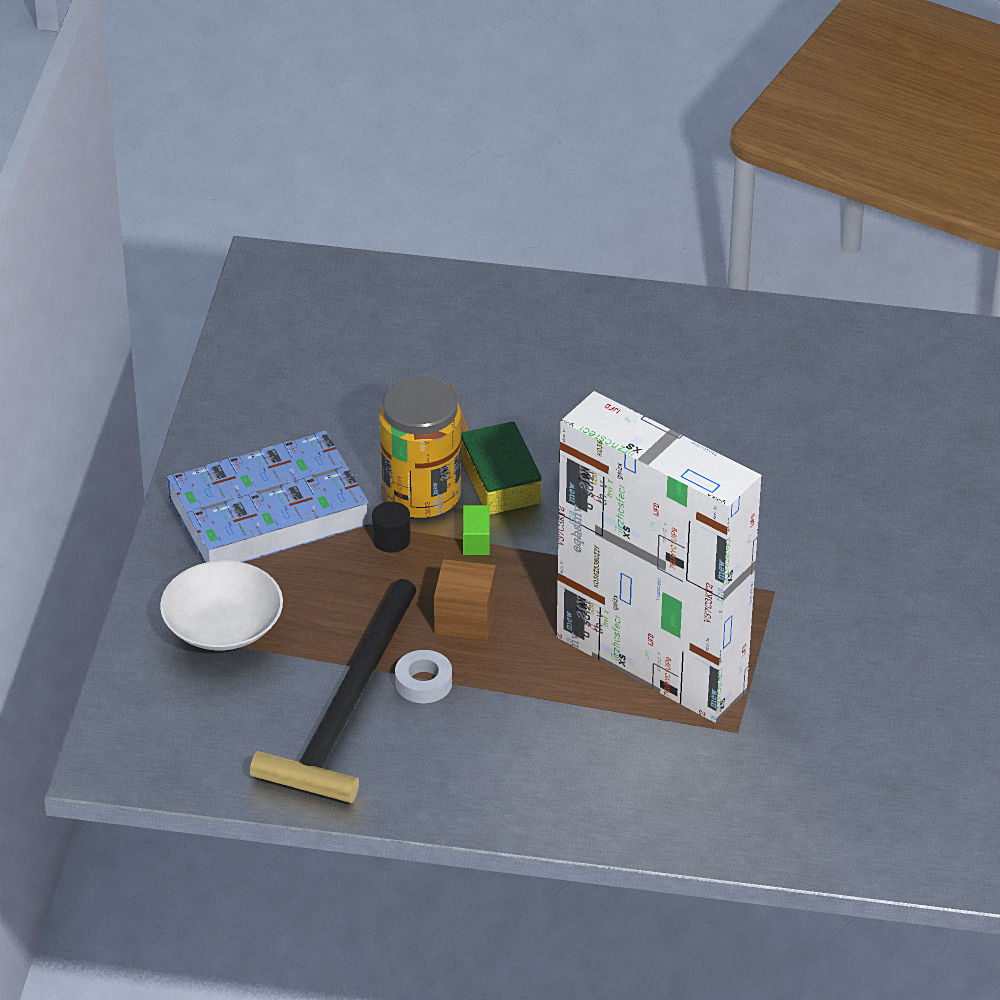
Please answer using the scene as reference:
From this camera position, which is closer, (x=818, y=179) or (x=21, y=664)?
(x=21, y=664)

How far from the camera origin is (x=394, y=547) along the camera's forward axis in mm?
4155

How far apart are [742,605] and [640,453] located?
206 millimetres

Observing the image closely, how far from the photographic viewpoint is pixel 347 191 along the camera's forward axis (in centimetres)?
563.6

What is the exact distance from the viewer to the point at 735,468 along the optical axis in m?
3.797

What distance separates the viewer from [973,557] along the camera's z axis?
4157 millimetres

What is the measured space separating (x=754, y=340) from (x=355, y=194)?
1.341 metres

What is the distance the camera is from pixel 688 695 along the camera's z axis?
13.044 ft

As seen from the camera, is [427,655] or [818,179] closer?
[427,655]

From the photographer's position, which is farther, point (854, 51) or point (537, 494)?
point (854, 51)

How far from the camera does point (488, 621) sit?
13.303ft

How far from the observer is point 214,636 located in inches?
159.85

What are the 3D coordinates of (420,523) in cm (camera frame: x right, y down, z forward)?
(-8.8, 2.6, 419.4)

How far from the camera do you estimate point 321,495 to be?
4.177 meters

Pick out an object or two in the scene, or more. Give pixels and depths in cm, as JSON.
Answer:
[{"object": "box", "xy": [656, 555], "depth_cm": 387.6}, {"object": "book", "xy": [268, 500], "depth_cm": 417.1}]

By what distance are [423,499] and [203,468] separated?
249 millimetres

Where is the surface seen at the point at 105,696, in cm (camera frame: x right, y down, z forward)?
(-41.6, 20.7, 400.2)

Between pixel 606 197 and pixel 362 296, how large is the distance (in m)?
1.213
